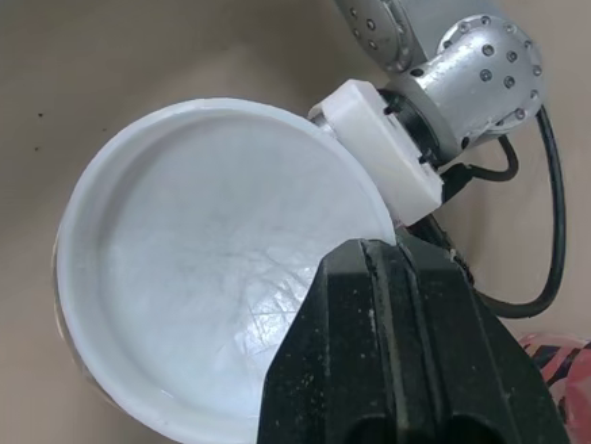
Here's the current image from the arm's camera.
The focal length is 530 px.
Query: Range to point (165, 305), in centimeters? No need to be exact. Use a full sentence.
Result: Relative to the camera, point (165, 305) sits at a depth of 11 cm.
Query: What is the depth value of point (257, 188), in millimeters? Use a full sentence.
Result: From the viewpoint of this photo, point (257, 188) is 108 mm away.
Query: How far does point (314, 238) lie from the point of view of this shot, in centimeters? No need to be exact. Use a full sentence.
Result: The z-distance from the camera to point (314, 238) is 11 cm.
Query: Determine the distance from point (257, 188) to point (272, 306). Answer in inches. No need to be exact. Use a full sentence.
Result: Going straight from point (257, 188) to point (272, 306) covers 1 in.
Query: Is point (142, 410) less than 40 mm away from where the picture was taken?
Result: no
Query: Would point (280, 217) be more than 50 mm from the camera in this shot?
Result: yes
